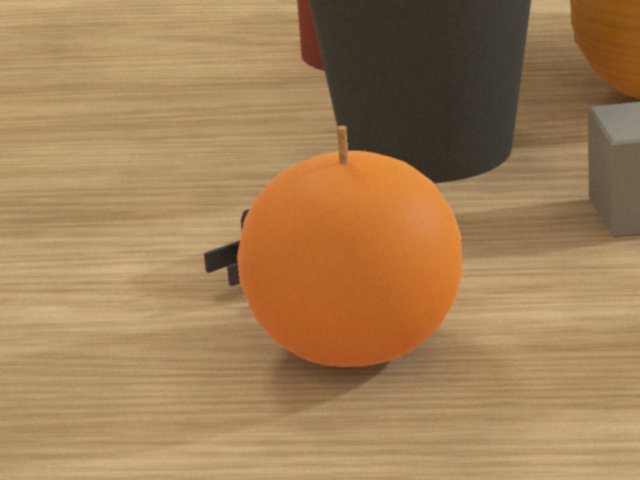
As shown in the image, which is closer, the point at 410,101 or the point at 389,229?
the point at 389,229

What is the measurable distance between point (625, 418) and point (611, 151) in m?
0.115

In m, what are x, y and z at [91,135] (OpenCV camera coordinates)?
(-0.085, -0.039, 0.688)

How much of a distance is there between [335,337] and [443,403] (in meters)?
0.034

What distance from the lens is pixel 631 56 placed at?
645 mm

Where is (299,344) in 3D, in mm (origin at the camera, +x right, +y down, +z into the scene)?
(-5, 28, 492)

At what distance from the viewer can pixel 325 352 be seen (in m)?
0.491

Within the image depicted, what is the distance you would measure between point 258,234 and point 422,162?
14.1 cm

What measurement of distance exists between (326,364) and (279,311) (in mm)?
23

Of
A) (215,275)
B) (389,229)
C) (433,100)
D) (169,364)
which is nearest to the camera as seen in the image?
(389,229)

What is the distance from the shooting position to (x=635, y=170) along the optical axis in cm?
56.6

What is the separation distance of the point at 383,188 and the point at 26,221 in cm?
17.5

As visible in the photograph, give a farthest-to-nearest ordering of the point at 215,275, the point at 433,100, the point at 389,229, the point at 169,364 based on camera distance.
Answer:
1. the point at 433,100
2. the point at 215,275
3. the point at 169,364
4. the point at 389,229

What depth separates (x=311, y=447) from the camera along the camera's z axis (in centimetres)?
47.3

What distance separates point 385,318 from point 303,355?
29mm

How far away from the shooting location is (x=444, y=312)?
0.497 meters

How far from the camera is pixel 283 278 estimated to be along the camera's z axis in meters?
0.483

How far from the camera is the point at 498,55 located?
0.608 meters

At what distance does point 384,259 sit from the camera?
478 millimetres

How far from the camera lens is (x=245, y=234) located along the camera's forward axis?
49.8cm

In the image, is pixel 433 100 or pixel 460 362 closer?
pixel 460 362

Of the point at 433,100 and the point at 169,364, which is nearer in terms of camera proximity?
the point at 169,364

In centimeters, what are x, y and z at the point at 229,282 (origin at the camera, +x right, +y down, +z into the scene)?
(-2.7, 1.3, 54.7)
